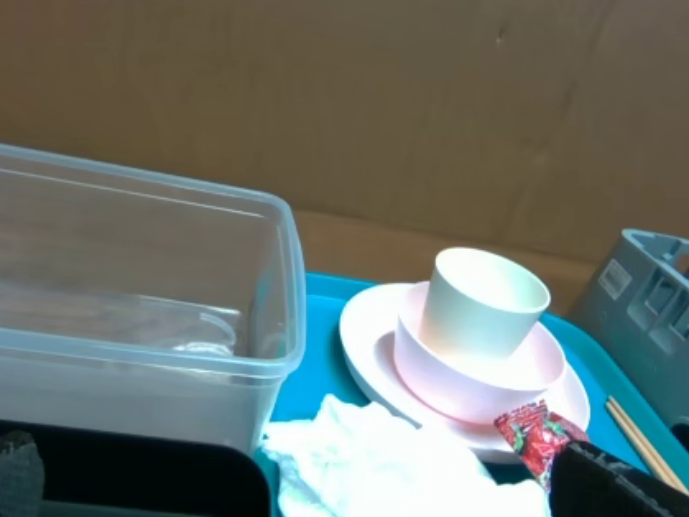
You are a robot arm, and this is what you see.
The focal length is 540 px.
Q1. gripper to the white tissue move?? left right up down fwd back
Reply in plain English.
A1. 4.5 cm to the right, 13.7 cm down and 11.0 cm forward from the fingertips.

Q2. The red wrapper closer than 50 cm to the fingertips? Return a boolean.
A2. true

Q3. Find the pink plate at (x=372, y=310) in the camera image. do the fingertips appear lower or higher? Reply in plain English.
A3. In the camera image, the fingertips appear lower than the pink plate at (x=372, y=310).

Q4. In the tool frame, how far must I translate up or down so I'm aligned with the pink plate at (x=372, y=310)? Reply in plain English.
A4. The TCP, moving up or down in the tool frame to center on the pink plate at (x=372, y=310), needs to go 15.0 cm down.

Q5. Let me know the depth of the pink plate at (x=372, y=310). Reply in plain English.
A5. 44.3 cm from the camera.

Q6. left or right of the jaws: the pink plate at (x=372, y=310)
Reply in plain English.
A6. Confirmed: right.

